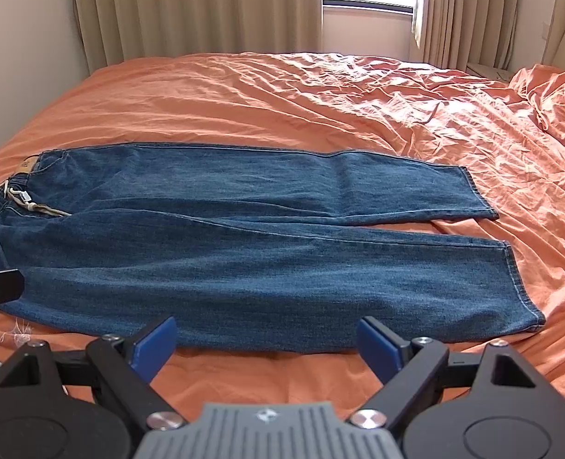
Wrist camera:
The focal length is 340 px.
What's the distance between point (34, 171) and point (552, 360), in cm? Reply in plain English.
A string stretched from point (34, 171) to point (552, 360) would measure 93.6 cm.
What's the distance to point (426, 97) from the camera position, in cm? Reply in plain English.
From the lens, point (426, 97) is about 90.0 cm away.
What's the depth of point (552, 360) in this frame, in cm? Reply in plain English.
The depth at point (552, 360) is 30.0 cm.
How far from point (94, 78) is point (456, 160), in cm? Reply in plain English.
Measured in 3D, the distance from point (456, 160) to point (94, 78) is 121.8 cm.
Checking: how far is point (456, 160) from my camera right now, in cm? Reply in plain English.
Seen from the camera, point (456, 160) lies at a depth of 65.1 cm.
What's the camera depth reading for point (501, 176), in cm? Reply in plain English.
Point (501, 176) has a depth from the camera of 60.6 cm.
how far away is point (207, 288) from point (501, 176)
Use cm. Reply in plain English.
In the real scene, point (501, 176) and point (207, 288) are separated by 61.5 cm, point to point.
